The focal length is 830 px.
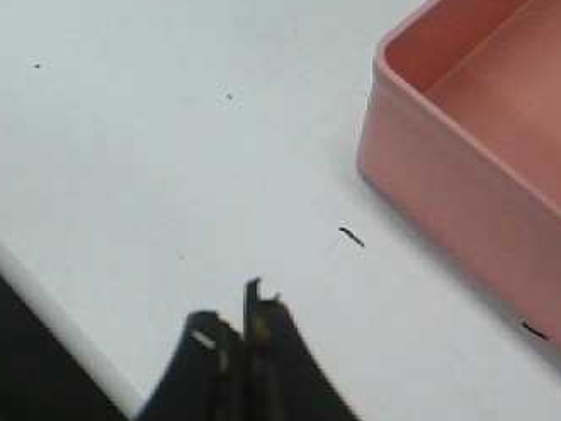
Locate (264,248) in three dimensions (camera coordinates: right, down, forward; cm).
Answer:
(-0.8, 1.9, 42.3)

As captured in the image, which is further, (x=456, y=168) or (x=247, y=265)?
(x=247, y=265)

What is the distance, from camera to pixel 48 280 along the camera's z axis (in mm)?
401

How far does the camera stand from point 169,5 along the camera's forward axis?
1.562ft

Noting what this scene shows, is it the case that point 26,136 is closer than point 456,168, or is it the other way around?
point 456,168

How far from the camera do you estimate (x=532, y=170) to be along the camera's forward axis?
0.46 meters

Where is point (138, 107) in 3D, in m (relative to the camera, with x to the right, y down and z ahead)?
(-0.077, -0.056, 0.447)

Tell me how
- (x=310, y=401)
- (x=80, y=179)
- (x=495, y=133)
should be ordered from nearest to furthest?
(x=310, y=401)
(x=80, y=179)
(x=495, y=133)

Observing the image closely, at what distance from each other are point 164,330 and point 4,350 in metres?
0.84

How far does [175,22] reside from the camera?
1.548ft

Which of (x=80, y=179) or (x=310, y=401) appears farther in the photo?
(x=80, y=179)

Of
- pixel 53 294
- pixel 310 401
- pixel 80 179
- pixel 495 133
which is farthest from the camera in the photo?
pixel 495 133

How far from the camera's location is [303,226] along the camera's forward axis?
43.0 cm

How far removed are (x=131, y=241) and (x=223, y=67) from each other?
11.6 centimetres

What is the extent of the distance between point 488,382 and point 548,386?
28mm

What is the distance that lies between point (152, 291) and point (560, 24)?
0.28 metres

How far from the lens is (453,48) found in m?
0.45

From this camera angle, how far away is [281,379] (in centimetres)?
9.2

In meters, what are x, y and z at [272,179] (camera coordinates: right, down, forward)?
(-0.004, -0.017, 0.440)

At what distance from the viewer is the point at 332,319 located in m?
0.41

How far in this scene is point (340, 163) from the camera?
0.45m

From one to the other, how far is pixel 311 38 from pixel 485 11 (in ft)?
0.32

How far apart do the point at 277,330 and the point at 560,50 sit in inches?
16.96
